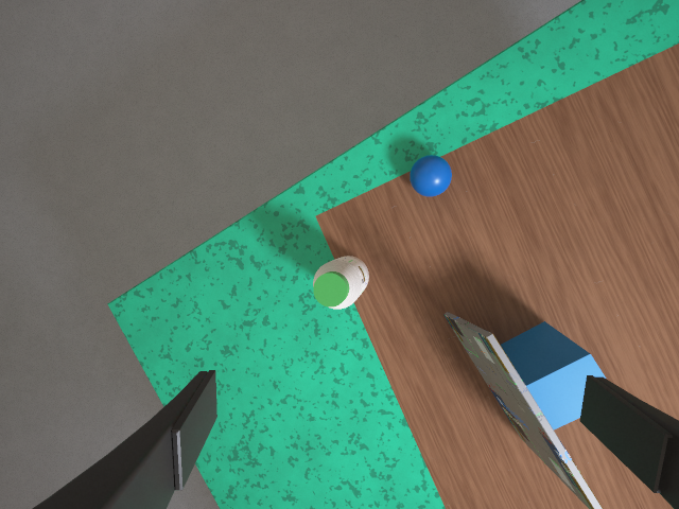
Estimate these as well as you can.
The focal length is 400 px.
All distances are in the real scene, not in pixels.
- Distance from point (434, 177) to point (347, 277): 13 cm
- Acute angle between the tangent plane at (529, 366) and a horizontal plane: 90 degrees
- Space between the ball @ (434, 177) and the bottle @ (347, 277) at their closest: 9 cm
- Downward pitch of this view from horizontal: 79 degrees
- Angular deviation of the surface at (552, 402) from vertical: 90 degrees
